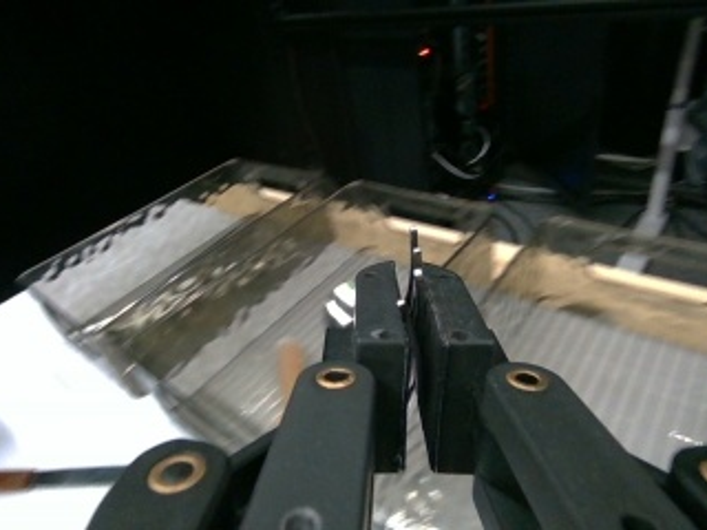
**Question:** Which of these two is further from the camera: the point at x=476, y=334, the point at x=582, y=387?
**Answer:** point at x=582, y=387

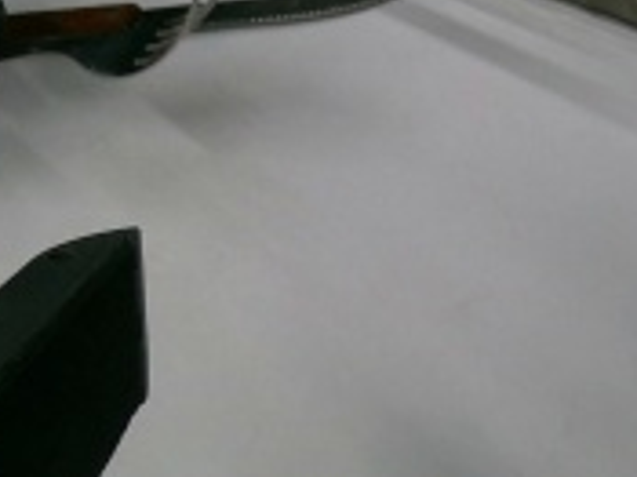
**Question:** Which of these two is further from the camera: the point at x=161, y=9, the point at x=52, y=213?
**Answer:** point at x=161, y=9

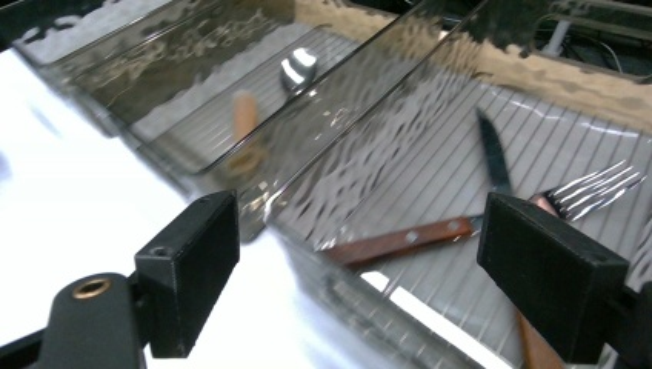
**Question:** Which of these two is further from the camera: the wooden-handled spoon @ x=299, y=66, the wooden-handled knife @ x=415, y=237?
**Answer:** wooden-handled spoon

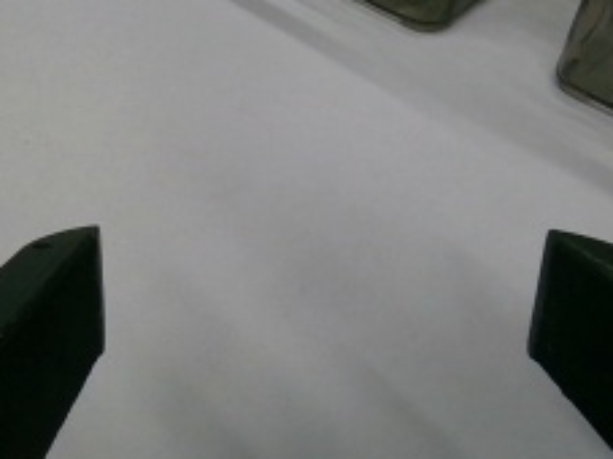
**Question:** Which of these two is further from the camera: the point at x=498, y=382, the point at x=441, y=201?
**Answer:** point at x=441, y=201

